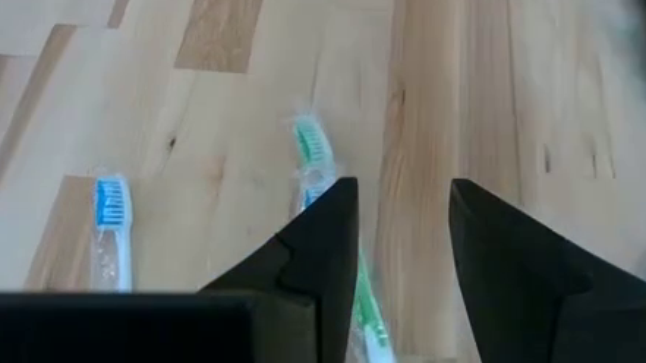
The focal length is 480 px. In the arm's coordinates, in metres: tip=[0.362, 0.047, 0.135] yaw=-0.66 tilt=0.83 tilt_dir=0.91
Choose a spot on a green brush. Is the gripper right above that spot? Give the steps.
Green brush: pixel (317, 150)
Going straight down, the gripper lands at: (381, 284)
Offset right in the picture ≈ -0.035 m
Offset up in the picture ≈ 0.071 m
Picture right, in the arm's axes = (cos(yaw), sin(yaw)) = (cos(-0.66), sin(-0.66)) = (0.790, -0.613)
Picture up, in the arm's axes = (-sin(yaw), cos(yaw)) = (0.613, 0.790)
Move = offset right × picture right + offset up × picture up = -0.035 × (0.790, -0.613) + 0.071 × (0.613, 0.790) = (0.016, 0.078) m
Target = tip + move = (0.362, 0.047) + (0.016, 0.078) = (0.378, 0.125) m
Length of the move = √(0.016² + 0.078²) = 0.080 m
Lined up (within 0.02 m)? 0.080 ≥ 0.02, so no
